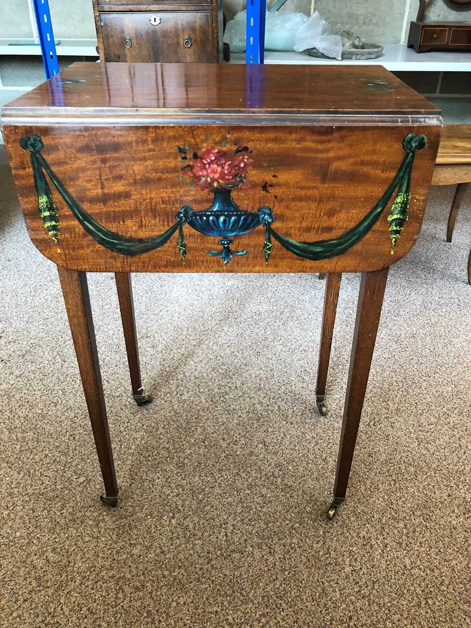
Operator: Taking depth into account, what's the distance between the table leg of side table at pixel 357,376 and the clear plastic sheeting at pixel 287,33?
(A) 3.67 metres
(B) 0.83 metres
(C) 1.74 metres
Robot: (C) 1.74 metres
